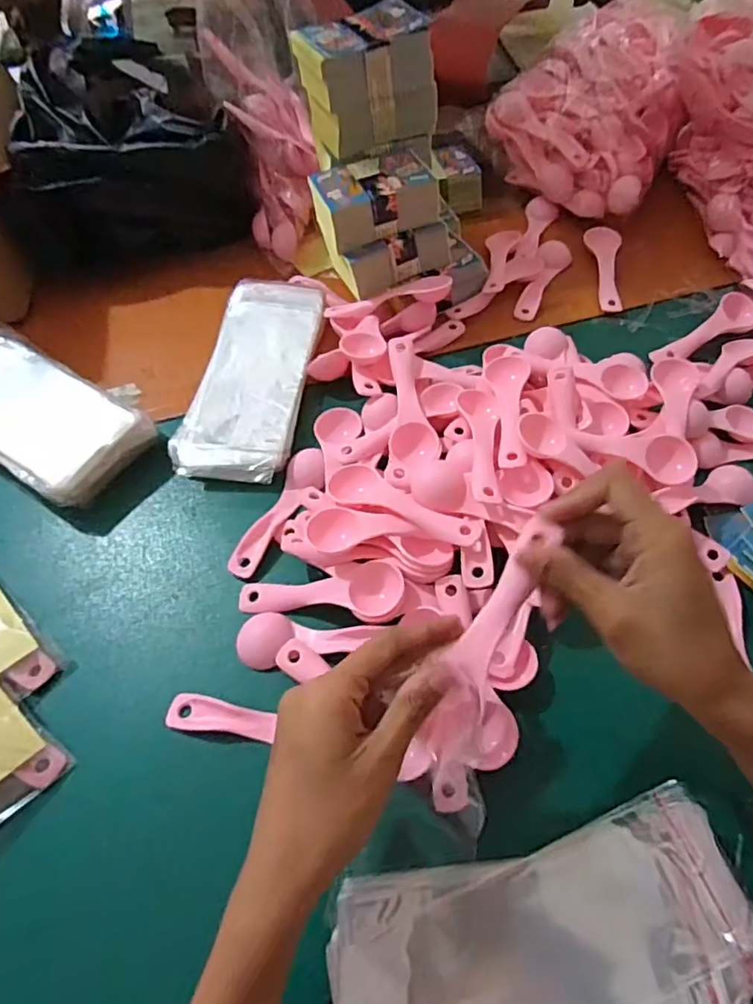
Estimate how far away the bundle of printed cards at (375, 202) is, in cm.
48.8
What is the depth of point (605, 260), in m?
0.575
